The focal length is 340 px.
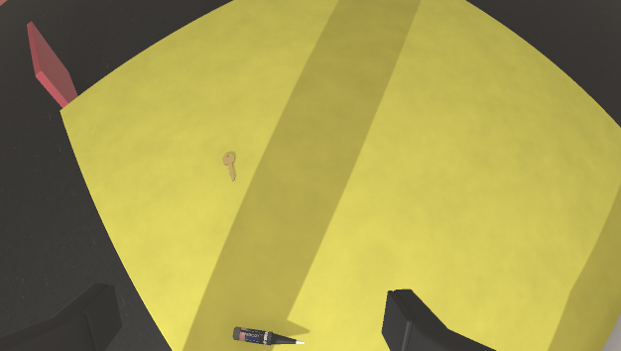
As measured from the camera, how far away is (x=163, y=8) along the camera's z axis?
5.937ft

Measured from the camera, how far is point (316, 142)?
20.23 inches

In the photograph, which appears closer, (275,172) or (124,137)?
(275,172)

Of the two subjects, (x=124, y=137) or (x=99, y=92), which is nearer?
(x=124, y=137)

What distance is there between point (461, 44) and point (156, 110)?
626 mm

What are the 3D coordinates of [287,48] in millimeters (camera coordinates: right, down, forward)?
(-42, -248, 620)

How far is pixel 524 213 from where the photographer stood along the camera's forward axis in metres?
0.451

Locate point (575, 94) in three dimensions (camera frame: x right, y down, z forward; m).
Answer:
(0.594, -0.186, 0.574)

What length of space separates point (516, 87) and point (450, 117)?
7.67 inches

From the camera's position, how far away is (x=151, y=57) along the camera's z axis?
63.3 cm

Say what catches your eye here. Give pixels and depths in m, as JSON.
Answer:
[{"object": "marker", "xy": [262, 337], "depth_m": 0.365}, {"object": "key", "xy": [229, 164], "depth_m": 0.496}]

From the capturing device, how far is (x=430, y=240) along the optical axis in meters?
0.437

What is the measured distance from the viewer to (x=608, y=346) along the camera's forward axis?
32.9cm

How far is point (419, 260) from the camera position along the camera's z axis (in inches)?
16.69

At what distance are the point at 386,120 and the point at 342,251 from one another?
22.8cm

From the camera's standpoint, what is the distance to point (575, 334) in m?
0.356

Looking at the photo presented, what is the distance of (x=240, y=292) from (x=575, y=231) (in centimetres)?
53.7
